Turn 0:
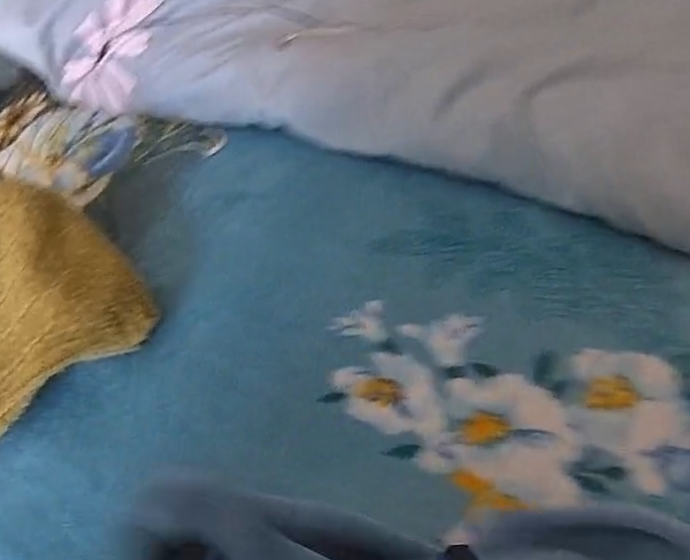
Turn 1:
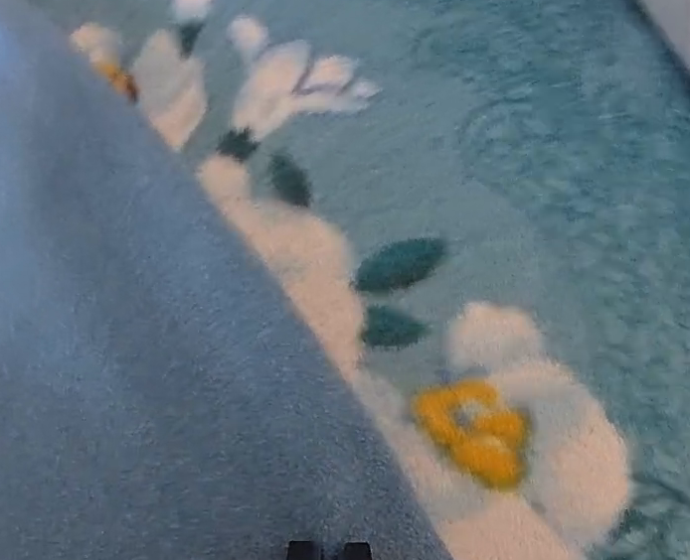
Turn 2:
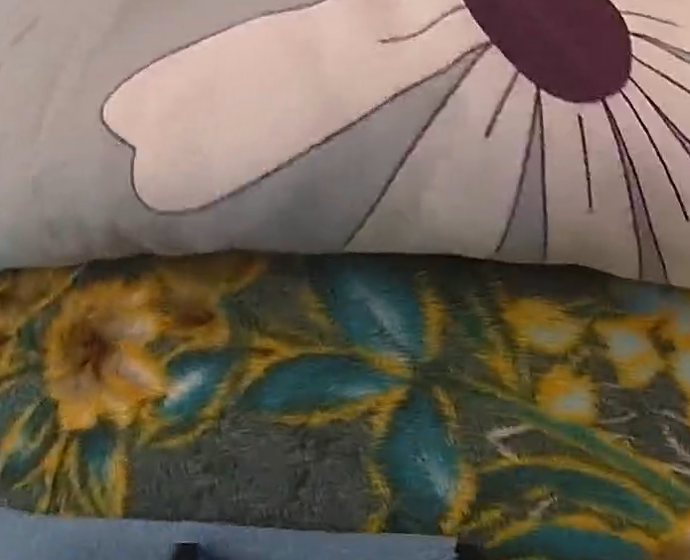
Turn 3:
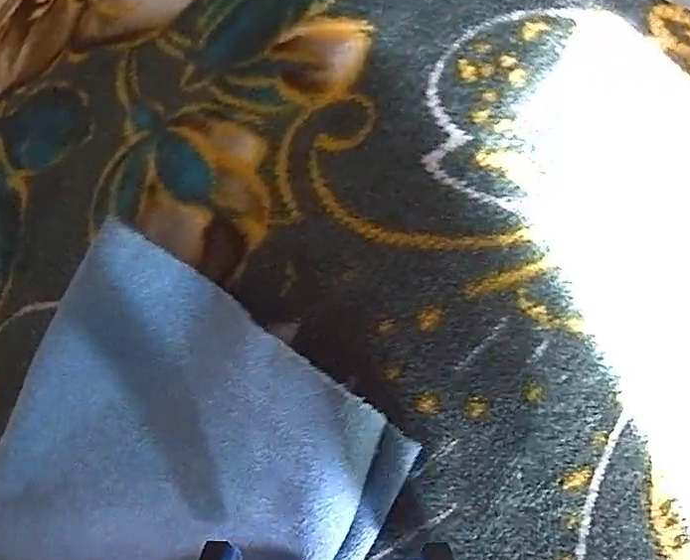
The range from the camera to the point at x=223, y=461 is 14.6 centimeters.
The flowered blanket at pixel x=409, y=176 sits 16.4 centimeters from the camera.
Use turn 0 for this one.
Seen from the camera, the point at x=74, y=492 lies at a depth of 34.2 centimeters.
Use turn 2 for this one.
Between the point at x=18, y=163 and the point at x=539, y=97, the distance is 10.9 centimeters.
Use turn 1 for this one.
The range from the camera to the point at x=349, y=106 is 14.1 centimeters.
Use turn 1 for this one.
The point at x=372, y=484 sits 11.3 centimeters from the camera.
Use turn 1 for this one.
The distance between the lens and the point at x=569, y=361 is 12.6 centimeters.
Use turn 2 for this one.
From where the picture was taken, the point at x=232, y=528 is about 11.0 centimeters away.
